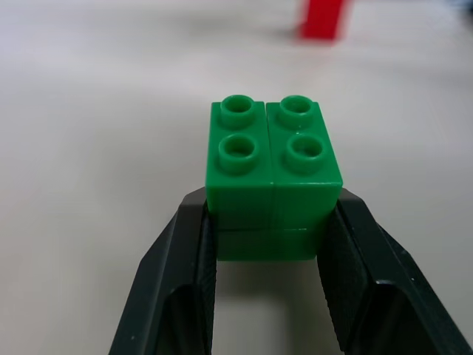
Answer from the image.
### Would you say the green cube near [239, 180] is wider than 4 centimetres?
No.

### Checking: how far is the green cube near [239, 180] from my camera right now? (Unit: cm) Round it. Spell it out.
Seven centimetres.

